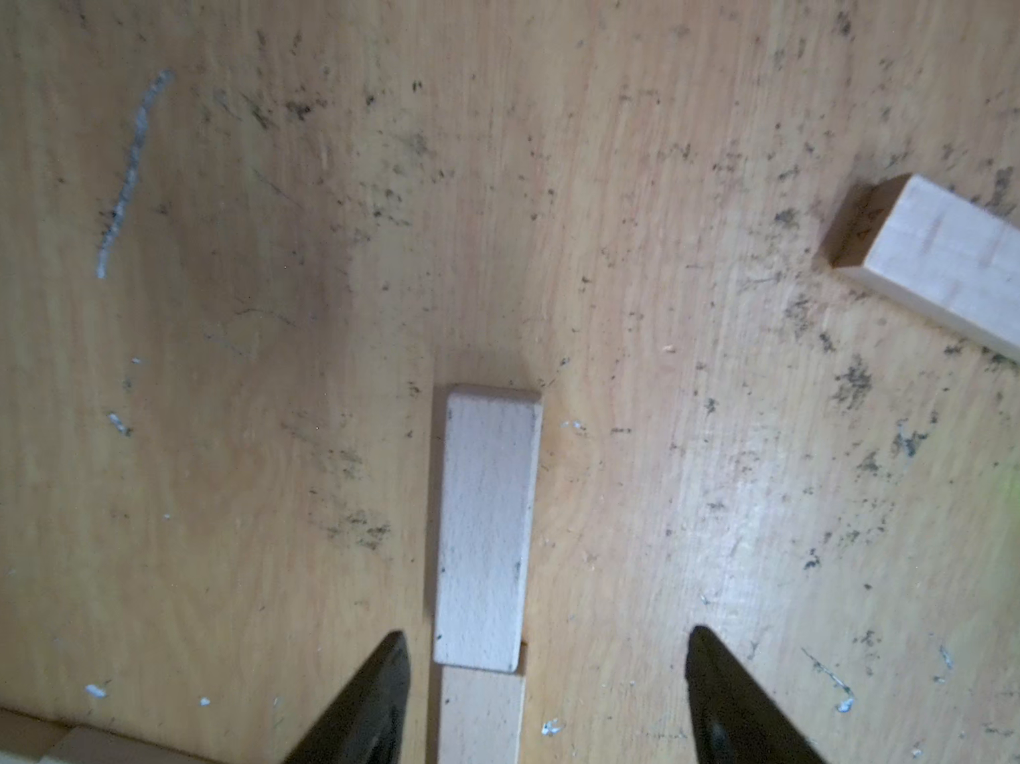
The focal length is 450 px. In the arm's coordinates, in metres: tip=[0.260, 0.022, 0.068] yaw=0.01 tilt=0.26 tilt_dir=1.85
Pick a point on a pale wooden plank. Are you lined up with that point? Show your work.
Pale wooden plank: at (492, 419)
Going straight down, the gripper lands at: (552, 515)
Offset right in the picture ≈ -0.018 m
Offset up in the picture ≈ 0.035 m
Picture right, in the arm's axes = (cos(yaw), sin(yaw)) = (cos(0.01), sin(0.01)) = (1.000, 0.010)
Picture up, in the arm's axes = (-sin(yaw), cos(yaw)) = (-0.010, 1.000)
Move = offset right * picture right + offset up * picture up = -0.018 * (1.000, 0.010) + 0.035 * (-0.010, 1.000) = (-0.018, 0.035) m
Target = tip + move = (0.260, 0.022) + (-0.018, 0.035) = (0.242, 0.057) m
Distance to move = sqrt((-0.018)^2 + 0.035^2) = 0.039 m
Lined up (within 0.02 m)? 0.039 >= 0.02, so no
